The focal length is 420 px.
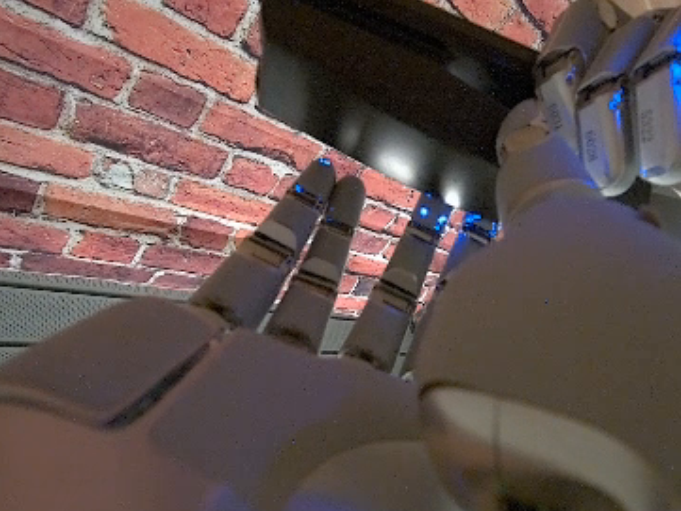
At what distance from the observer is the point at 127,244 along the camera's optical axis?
736 mm

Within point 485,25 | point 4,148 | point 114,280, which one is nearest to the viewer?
point 4,148

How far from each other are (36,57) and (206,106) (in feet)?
0.59

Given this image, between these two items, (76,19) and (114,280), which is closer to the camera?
(76,19)

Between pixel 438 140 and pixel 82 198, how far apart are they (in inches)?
26.45

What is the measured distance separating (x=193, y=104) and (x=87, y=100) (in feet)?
0.39

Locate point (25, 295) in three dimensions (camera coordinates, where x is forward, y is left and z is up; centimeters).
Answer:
(143.7, 95.7, -11.5)

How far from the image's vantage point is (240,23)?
550mm

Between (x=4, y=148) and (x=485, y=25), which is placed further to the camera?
(x=485, y=25)

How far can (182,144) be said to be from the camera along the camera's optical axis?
2.131ft

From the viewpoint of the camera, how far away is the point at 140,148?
2.085 ft

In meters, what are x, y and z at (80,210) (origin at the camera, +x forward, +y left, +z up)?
(0.679, 0.378, 0.061)

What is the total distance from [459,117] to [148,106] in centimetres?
56.0

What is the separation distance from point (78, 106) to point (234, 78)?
0.19 meters

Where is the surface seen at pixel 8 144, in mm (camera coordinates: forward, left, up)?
(585, 408, 128)

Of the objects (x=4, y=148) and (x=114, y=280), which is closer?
(x=4, y=148)

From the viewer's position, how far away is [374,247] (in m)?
0.97

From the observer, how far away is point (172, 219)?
746 mm

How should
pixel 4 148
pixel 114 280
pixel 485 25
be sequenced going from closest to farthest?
pixel 4 148 < pixel 485 25 < pixel 114 280

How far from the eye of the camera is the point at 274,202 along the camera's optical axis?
778mm

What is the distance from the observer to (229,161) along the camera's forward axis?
691 mm

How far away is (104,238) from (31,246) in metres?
0.09

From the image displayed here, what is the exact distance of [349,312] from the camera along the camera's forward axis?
1150 millimetres
